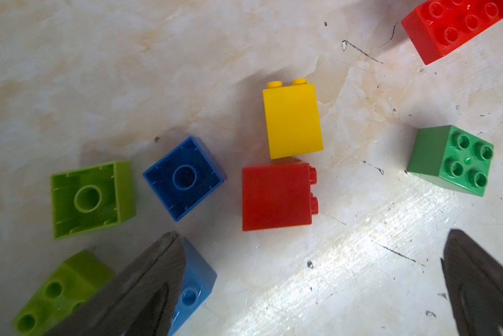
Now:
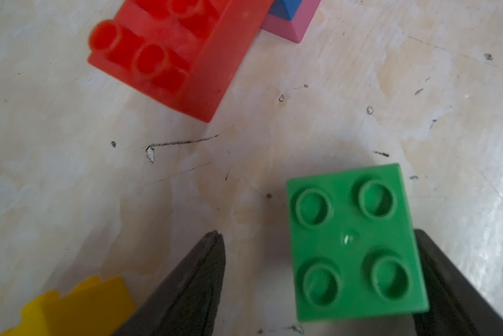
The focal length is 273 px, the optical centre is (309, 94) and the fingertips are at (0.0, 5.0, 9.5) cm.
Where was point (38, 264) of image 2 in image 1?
[261, 55]
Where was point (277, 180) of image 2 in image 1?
[401, 105]
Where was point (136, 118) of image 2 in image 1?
[343, 20]
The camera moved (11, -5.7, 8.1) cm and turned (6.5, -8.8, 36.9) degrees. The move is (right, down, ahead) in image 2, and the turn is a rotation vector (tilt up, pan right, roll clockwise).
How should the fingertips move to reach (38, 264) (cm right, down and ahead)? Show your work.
Match in image 1: (261, 55)
Lens distortion: small
Without the rotation = (261, 55) rotated by (-6.5, 8.8, -36.9) degrees = (297, 107)
Disparity in x = 297 - 38 = 259 px
Pixels from centre = 297 - 309 = -12 px
Depth = (focal length × move right - pixels from centre × move ahead) / disparity = (273 × 11 - (-12) × 8.1) / 259 = (3003 - (-97.2)) / 259 = 3100.2 / 259 = 12.0 cm
Right of the camera ≈ -11.9 cm
Down from the camera ≈ 7.0 cm
Offset = (right, down, depth) - fingertips = (-11.9, 7.0, 12.0) - (0.0, 5.0, 9.5) = (-11.9, 2.0, 2.5) cm
If I closed now, would that point be between the fingertips? no
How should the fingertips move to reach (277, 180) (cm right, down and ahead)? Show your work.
Match in image 1: (401, 105)
Lens distortion: small
Without the rotation = (401, 105) rotated by (-6.5, 8.8, -36.9) degrees = (445, 61)
Disparity in x = 445 - 277 = 168 px
Pixels from centre = 445 - 309 = 136 px
Depth = (focal length × move right - pixels from centre × move ahead) / disparity = (273 × 11 - 136 × 8.1) / 168 = (3003 - 1101.6) / 168 = 1901.4 / 168 = 11.3 cm
Right of the camera ≈ -1.3 cm
Down from the camera ≈ 3.3 cm
Offset = (right, down, depth) - fingertips = (-1.3, 3.3, 11.3) - (0.0, 5.0, 9.5) = (-1.3, -1.7, 1.8) cm
If I closed now, would that point be between the fingertips? no
